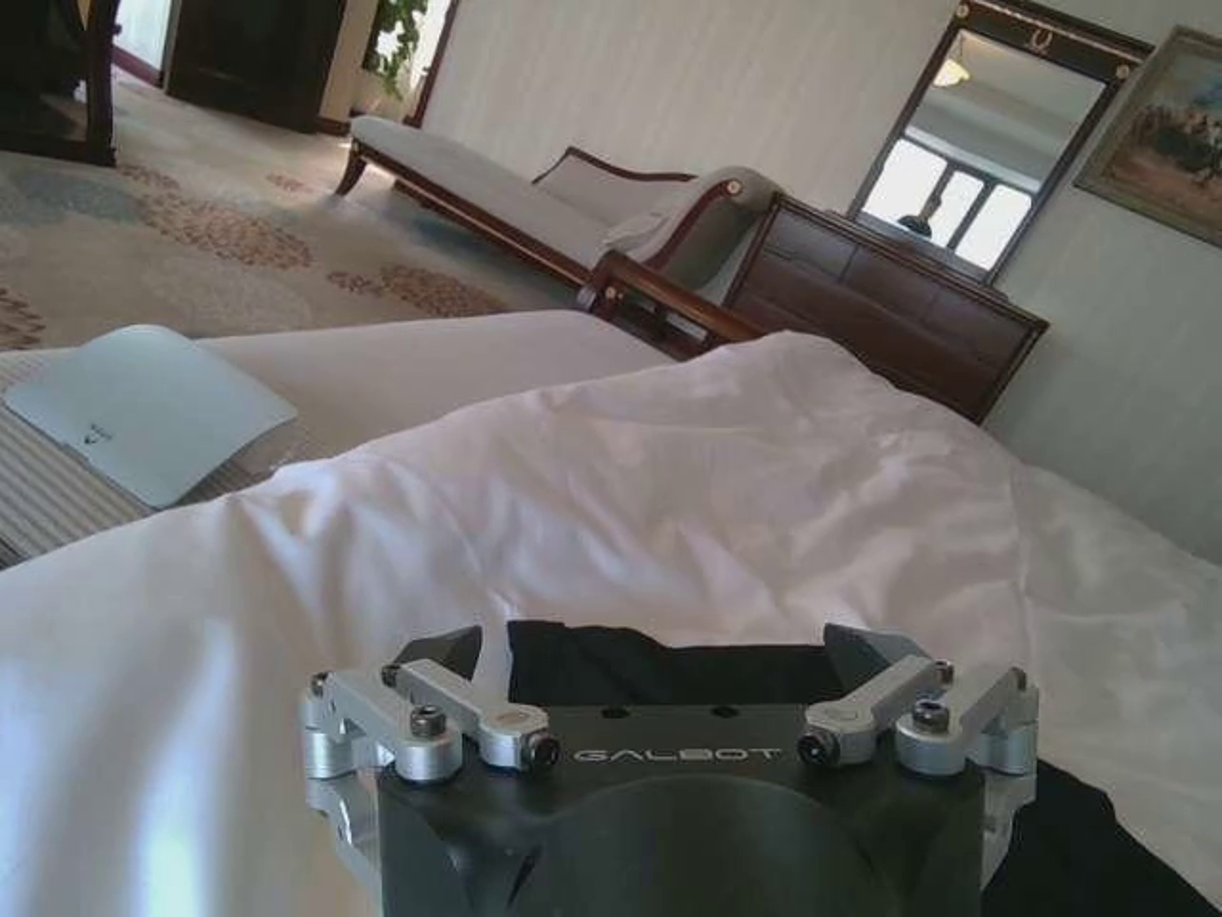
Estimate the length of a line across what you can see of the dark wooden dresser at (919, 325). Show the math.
Real size ≈ 109.0 cm
Edge pixels: (751, 250), (1017, 370)
Size in the image = √((1017 - 751)² + (370 - 250)²) = 292 px
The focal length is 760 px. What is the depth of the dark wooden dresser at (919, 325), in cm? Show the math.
Depth = focal length × real size / size in the image = 760 × 109.0 / 292 = 283.7 cm
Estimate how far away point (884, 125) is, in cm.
310.3
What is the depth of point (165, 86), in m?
3.520
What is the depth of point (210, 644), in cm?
26.5
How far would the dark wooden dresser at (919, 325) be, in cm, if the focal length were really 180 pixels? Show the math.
Depth = focal length × real size / size in the image = 180 × 109.0 / 292 = 67.2 cm
